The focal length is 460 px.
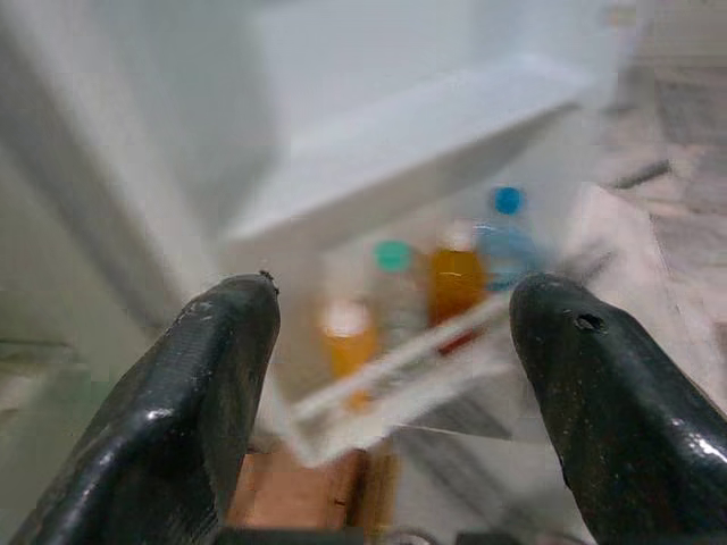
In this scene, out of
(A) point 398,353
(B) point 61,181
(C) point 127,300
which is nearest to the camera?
(B) point 61,181

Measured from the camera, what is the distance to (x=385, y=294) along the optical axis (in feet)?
1.494

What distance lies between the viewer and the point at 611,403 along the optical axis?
0.065m

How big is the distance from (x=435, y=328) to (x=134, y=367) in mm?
453

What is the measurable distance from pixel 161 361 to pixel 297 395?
0.408 meters

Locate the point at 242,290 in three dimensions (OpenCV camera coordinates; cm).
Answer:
(-2.2, 0.3, 8.4)

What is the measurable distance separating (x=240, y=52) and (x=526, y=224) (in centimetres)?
33.4

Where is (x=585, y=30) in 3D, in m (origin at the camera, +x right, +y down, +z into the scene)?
(0.171, -0.188, 0.361)

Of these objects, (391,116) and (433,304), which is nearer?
(391,116)

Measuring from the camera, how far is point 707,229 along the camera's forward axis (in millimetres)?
1113

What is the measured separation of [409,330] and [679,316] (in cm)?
75.5

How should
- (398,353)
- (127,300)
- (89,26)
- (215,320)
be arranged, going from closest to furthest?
(215,320) → (89,26) → (127,300) → (398,353)

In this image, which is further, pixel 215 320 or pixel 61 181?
pixel 61 181

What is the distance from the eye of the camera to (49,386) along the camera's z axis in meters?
0.422

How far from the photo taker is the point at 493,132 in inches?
13.55

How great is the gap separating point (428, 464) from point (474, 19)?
667 mm

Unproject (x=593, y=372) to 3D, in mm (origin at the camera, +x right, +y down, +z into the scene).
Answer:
(34, 15, 69)

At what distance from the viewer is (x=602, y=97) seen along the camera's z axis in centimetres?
37.5

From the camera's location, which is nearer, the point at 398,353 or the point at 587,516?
the point at 587,516

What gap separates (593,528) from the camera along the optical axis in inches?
2.75

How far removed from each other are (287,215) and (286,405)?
0.198m

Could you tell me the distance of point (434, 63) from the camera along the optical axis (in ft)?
1.189

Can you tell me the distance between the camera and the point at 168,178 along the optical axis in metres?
0.221
